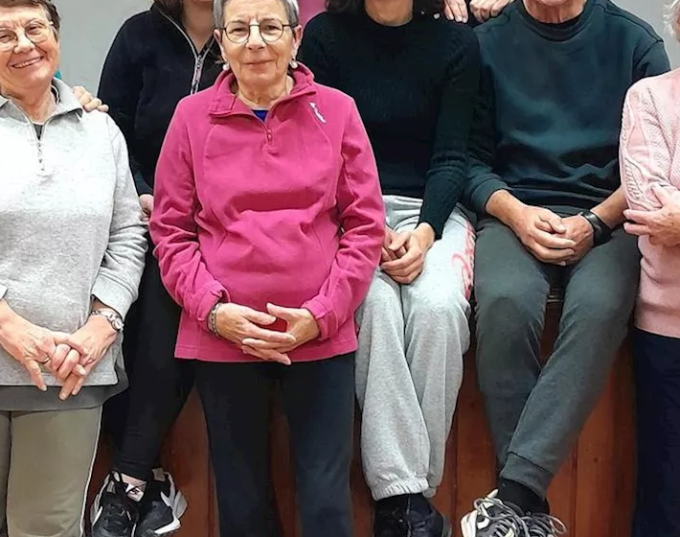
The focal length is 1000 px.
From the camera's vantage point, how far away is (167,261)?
1761 mm

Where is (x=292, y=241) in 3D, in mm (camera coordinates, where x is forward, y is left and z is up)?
(1720, 81, 47)

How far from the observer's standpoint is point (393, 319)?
186cm

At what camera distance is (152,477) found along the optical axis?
1961mm

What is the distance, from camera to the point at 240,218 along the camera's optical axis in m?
1.74

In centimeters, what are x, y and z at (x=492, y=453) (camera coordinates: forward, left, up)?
(209, -31, -38)

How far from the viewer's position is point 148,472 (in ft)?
6.29

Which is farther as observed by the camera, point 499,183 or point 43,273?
point 499,183

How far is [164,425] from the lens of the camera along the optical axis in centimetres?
189

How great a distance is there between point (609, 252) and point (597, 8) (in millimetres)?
515

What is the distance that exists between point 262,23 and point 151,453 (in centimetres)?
82

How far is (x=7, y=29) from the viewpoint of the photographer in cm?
166

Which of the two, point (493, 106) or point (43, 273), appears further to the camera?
point (493, 106)

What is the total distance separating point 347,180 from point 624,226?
52 centimetres

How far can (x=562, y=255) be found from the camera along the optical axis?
6.37 feet

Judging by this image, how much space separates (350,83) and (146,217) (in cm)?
50

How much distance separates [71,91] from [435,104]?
72cm

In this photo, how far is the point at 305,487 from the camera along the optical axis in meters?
1.79

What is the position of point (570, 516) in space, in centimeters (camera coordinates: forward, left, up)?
(213, -48, -51)

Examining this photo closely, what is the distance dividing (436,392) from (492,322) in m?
0.17
